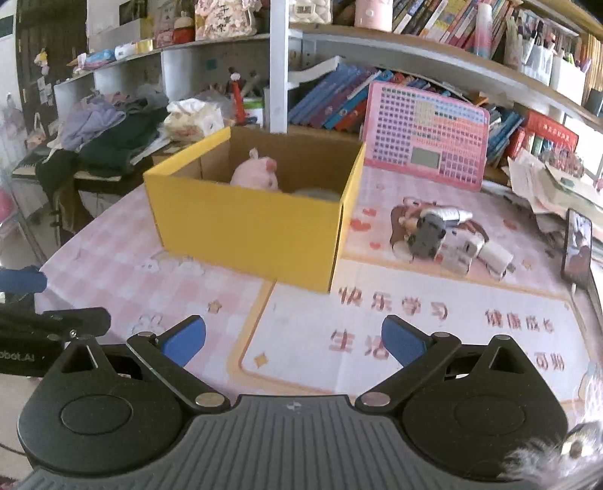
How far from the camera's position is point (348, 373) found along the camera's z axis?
0.24m

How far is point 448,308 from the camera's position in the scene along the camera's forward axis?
11.97 inches

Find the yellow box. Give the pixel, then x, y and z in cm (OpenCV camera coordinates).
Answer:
(248, 222), at (-4.4, -3.0, 29.0)

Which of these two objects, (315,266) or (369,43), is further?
(369,43)

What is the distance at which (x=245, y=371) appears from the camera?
24.5 centimetres

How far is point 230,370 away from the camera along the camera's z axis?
0.801ft

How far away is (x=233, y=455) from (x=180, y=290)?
0.30 meters

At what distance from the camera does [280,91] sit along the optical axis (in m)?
0.61

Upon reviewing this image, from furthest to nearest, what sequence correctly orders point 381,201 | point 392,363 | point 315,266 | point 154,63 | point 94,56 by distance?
point 154,63 > point 94,56 > point 381,201 > point 315,266 > point 392,363

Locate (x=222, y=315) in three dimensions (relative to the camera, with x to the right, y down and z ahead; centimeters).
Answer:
(-7.3, 6.8, 29.4)

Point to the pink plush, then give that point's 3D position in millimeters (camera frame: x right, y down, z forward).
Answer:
(254, 175), at (-54, -114, 409)

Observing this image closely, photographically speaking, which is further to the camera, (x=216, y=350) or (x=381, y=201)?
(x=381, y=201)

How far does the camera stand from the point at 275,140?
0.44 meters

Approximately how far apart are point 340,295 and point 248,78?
733 millimetres

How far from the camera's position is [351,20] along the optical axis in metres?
0.50

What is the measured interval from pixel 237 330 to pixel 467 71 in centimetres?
89.6

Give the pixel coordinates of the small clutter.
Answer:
(448, 241)

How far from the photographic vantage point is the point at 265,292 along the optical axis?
321mm

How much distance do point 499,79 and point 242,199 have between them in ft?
2.48

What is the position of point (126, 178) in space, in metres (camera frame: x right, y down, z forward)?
(-0.369, -0.166, 0.545)
